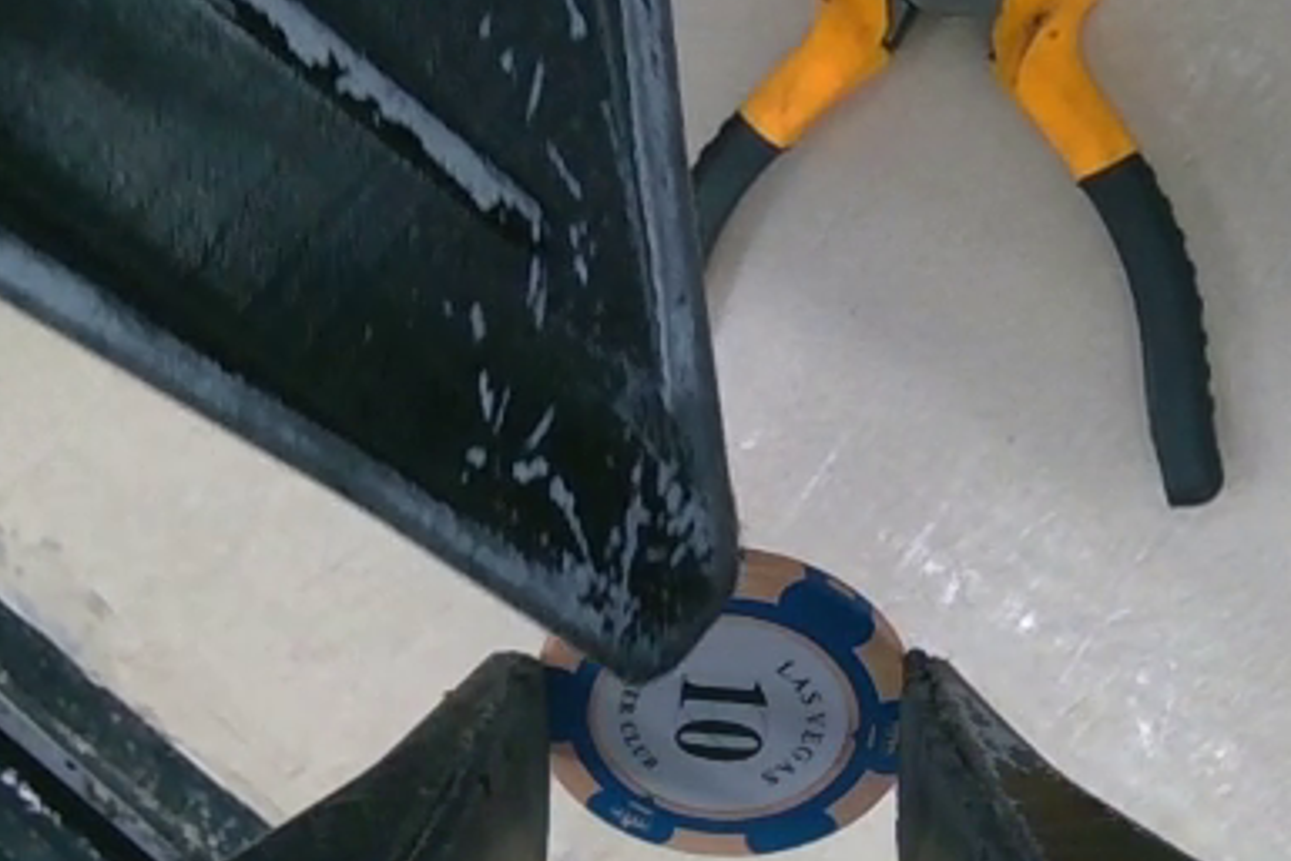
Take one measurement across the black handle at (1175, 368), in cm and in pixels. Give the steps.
Real size: about 5.8 cm
Edge pixels: (1119, 161), (1211, 497)
Size in the image = sqrt((1211 - 1119)^2 + (497 - 161)^2) = 348 px
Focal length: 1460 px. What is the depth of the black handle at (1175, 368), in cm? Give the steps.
Distance = focal length * real size / size in the image = 1460 * 5.8 / 348 = 24.3 cm
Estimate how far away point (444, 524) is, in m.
0.105
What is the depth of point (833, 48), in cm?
25.3
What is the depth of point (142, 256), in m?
0.094
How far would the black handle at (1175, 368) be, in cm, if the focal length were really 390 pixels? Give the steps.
Distance = focal length * real size / size in the image = 390 * 5.8 / 348 = 6.5 cm
